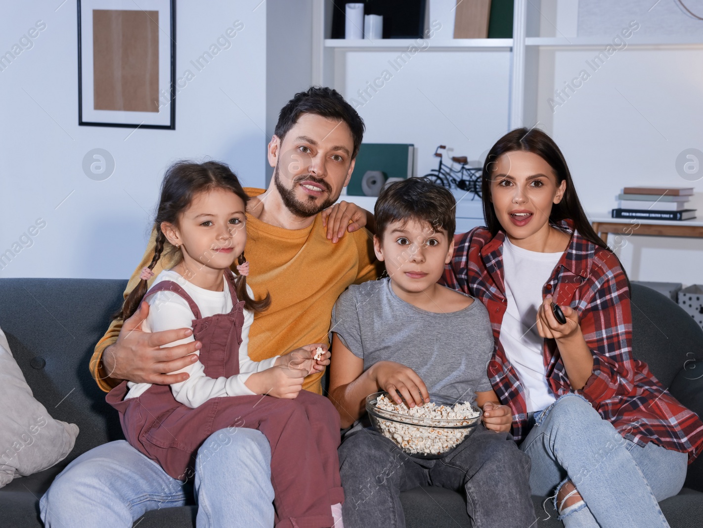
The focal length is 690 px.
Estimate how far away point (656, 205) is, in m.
3.028
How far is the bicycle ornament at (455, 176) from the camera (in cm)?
333.0
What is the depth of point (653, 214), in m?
2.994
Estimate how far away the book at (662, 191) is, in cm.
305.3
